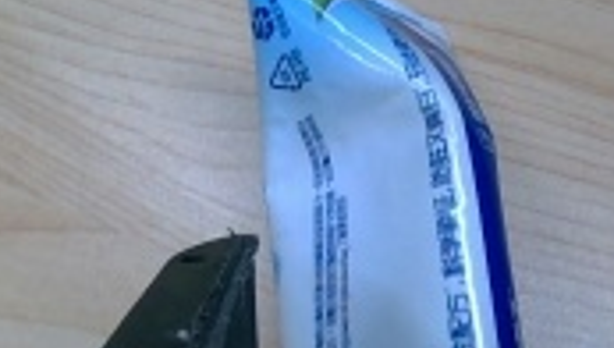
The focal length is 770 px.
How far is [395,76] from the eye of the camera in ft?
0.442

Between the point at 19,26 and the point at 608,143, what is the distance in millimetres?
142

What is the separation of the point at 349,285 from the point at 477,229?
2.3 centimetres

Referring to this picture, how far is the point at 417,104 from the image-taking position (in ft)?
0.429

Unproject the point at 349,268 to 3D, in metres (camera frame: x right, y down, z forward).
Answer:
(0.007, 0.016, 0.126)

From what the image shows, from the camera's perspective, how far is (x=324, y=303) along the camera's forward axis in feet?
0.416

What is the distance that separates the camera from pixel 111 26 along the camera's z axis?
0.645ft

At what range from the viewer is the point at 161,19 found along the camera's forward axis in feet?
0.644

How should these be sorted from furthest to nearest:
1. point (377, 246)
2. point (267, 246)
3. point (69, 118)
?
point (69, 118), point (267, 246), point (377, 246)

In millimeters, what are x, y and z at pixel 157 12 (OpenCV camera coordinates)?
(-35, -38, 197)

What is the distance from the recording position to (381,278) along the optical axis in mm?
122

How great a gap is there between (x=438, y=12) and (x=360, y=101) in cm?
6.4

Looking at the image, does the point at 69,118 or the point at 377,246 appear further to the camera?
the point at 69,118

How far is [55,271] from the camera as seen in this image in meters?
0.166

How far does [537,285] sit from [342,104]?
0.184 feet

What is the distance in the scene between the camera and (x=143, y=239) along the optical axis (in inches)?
6.59

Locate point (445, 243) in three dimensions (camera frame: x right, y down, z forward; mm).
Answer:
(22, 11, 119)

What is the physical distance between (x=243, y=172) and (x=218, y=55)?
0.033m

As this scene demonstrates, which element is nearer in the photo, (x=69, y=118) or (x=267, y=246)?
(x=267, y=246)

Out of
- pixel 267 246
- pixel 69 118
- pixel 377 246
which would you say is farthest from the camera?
pixel 69 118

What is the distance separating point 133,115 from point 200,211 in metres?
0.030

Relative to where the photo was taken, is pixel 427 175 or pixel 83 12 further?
pixel 83 12

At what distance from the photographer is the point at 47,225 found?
17.1 cm
